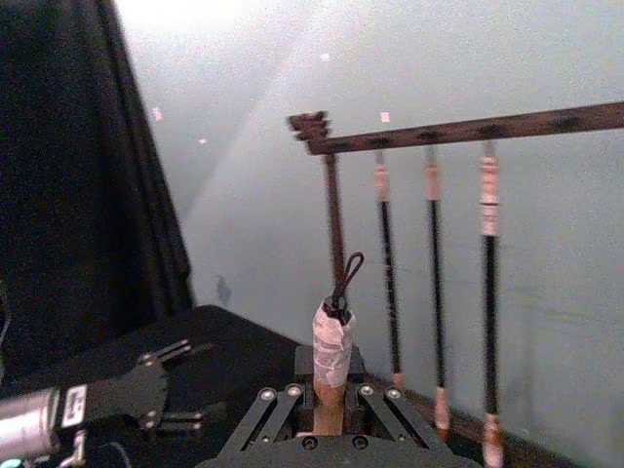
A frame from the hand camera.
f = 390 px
Question: What's the as-the-crow-flies distance from point x=459, y=195 to point x=322, y=218? (Unit: inches) Reply in plain English.
Answer: The distance separating point x=459, y=195 and point x=322, y=218 is roughly 8.3 in.

Question: Can you see whether point x=605, y=207 or point x=322, y=218 is farther from the camera? Reply in plain English.
Answer: Between point x=605, y=207 and point x=322, y=218, the one lying at greater depth is point x=322, y=218.

Question: Estimate how far from the lens point x=459, y=195 is. (Unit: inches) Reply in plain English.
Answer: Judging by eye, point x=459, y=195 is 15.5 in from the camera.

